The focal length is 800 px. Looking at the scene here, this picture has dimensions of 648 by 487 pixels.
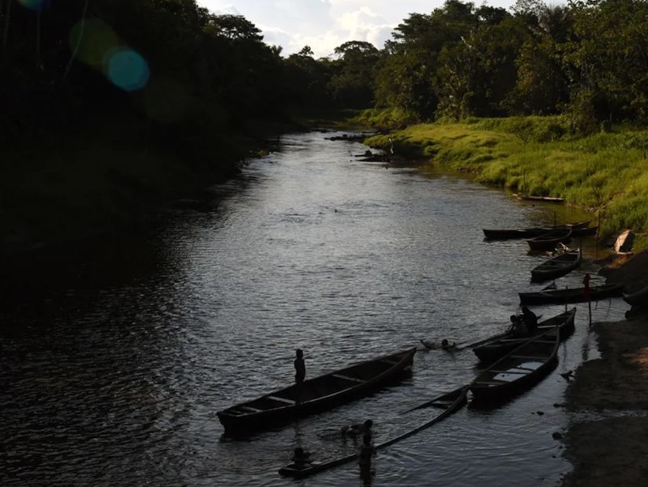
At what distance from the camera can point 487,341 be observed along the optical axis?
31163 millimetres

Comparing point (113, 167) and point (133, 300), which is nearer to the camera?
point (133, 300)

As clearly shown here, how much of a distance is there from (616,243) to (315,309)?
67.3ft

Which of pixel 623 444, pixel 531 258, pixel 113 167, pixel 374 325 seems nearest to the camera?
pixel 623 444

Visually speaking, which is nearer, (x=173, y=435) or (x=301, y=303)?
(x=173, y=435)

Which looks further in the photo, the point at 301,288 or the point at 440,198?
the point at 440,198

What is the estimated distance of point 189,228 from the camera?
56.3 metres

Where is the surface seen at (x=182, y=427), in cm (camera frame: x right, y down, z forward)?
(-439, 570, 2499)

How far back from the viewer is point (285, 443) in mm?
23828

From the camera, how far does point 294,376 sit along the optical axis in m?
29.0

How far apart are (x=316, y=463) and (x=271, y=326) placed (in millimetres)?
13203

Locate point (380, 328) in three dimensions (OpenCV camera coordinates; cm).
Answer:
(241, 365, 3442)

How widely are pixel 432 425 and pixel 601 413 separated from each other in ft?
17.4

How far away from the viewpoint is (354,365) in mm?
28545

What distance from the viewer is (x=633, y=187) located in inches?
2253

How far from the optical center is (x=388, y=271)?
44493 mm

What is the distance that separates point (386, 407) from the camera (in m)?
26.5

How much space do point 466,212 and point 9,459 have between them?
45.8m

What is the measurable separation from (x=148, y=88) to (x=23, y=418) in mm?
56596

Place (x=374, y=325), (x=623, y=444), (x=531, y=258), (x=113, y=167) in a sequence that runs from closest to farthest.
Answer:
(x=623, y=444)
(x=374, y=325)
(x=531, y=258)
(x=113, y=167)

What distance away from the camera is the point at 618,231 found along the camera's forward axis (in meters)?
50.2

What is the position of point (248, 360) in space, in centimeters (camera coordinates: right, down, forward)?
(-290, 445, 3070)

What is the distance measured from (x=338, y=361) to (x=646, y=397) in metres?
11.0
